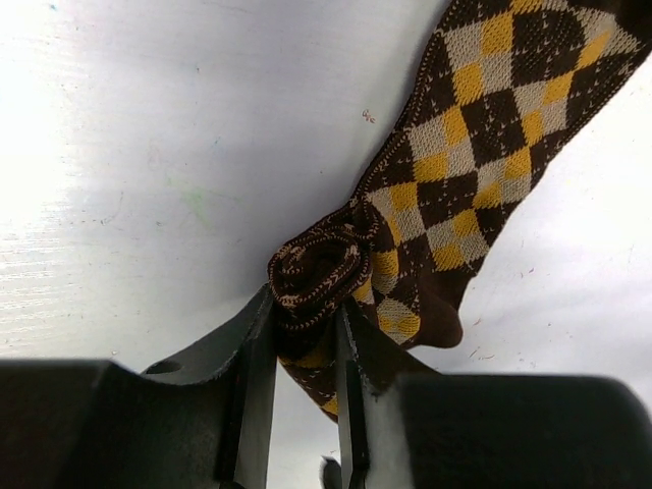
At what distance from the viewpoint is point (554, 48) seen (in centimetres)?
13.9

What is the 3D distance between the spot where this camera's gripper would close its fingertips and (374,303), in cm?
3.1

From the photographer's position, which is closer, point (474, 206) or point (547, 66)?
point (547, 66)

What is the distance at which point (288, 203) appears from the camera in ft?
0.46

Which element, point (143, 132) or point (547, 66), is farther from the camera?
point (547, 66)

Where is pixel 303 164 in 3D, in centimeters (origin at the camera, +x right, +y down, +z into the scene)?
(-0.7, -2.8, 13.5)

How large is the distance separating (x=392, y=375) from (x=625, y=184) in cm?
21.4

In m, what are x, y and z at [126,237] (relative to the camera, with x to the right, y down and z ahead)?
(-0.062, -0.003, 0.125)

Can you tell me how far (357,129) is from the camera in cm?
13.6

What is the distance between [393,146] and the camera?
14.0 cm

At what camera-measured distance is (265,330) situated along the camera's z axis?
0.11 m

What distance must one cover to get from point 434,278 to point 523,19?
0.10 meters

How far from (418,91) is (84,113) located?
0.10m

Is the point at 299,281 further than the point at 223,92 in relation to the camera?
Yes

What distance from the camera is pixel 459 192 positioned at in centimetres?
16.0

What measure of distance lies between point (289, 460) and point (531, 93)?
0.729 ft

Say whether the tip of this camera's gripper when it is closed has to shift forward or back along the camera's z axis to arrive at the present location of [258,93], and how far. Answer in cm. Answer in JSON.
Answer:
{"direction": "back", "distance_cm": 3.2}

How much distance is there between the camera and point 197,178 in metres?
0.12

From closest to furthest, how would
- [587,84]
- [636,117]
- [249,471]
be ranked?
[249,471] → [587,84] → [636,117]

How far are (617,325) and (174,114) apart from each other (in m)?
0.35

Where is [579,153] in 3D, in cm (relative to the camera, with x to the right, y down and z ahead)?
(12.0, -4.4, 18.5)

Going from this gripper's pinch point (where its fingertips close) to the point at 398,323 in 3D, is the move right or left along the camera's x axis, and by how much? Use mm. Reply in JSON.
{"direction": "right", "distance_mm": 38}

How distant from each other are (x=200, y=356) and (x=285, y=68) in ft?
0.28

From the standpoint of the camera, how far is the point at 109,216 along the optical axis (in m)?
0.12

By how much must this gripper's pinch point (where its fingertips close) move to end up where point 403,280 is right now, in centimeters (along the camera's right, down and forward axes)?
(3.8, -0.4, 1.1)

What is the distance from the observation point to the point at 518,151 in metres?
0.16

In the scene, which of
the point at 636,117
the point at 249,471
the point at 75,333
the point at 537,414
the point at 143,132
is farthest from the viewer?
the point at 636,117
